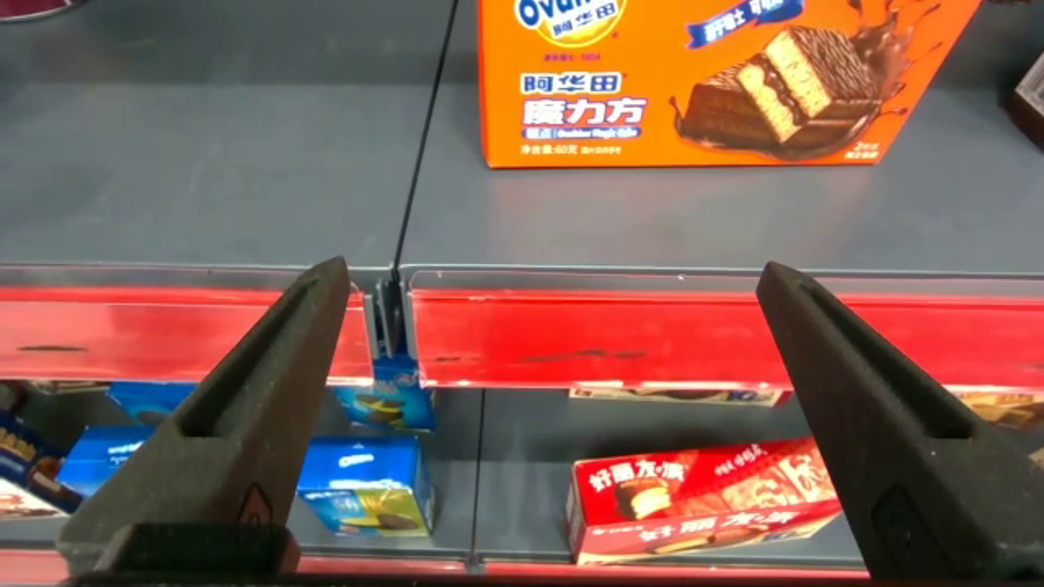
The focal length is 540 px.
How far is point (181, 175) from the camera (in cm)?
23.9
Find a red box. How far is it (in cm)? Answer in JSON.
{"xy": [661, 504], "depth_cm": 42.4}
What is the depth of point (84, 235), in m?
0.22
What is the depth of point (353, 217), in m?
0.22
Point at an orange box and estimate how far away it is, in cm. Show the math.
Location: (632, 82)
Edges: (482, 83), (927, 83)
Size in pixels = 927 - 482 = 445 px
Actual size ~ 17.6 cm
Depth = focal length * actual size / size in pixels = 540 * 17.6 / 445 = 21.4 cm
